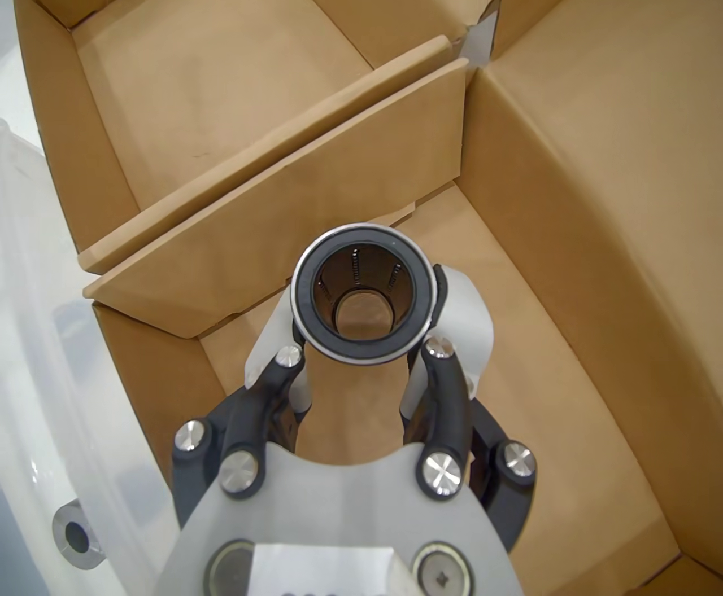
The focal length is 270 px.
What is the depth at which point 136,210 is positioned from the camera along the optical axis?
18.6 centimetres

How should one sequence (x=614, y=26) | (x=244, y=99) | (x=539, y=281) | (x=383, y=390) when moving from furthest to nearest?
(x=244, y=99), (x=383, y=390), (x=539, y=281), (x=614, y=26)

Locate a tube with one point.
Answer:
(362, 293)

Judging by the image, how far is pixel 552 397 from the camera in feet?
0.488

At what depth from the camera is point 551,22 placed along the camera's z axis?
3.61 inches

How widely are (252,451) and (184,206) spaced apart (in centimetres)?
10.6

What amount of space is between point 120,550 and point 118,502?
3.7 centimetres

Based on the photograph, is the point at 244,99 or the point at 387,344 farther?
the point at 244,99

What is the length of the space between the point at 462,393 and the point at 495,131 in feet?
0.371

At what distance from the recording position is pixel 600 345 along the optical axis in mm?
122

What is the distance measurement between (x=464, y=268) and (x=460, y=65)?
0.102 metres

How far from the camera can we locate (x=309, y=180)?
122 mm

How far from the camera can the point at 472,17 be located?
0.366 feet

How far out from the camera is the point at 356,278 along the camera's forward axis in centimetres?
12.1

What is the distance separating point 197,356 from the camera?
17.0cm

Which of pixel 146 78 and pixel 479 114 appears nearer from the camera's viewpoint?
pixel 479 114

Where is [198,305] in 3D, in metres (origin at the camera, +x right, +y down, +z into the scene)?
(-0.086, 0.011, 0.150)

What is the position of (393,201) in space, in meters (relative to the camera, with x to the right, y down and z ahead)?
(0.024, -0.049, 0.155)
